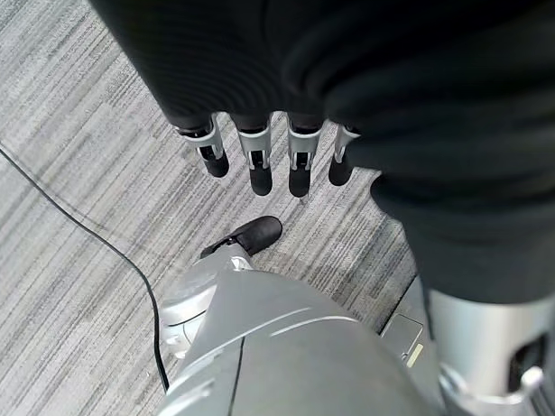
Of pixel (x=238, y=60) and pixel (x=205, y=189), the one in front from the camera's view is pixel (x=238, y=60).
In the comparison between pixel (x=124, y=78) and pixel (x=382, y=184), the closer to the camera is pixel (x=382, y=184).
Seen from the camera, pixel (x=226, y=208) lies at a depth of 58.8 centimetres.
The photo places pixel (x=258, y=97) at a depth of 7.6 centimetres.
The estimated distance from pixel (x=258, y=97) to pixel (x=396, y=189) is 4.2 centimetres.
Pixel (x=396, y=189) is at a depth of 6.1 centimetres.
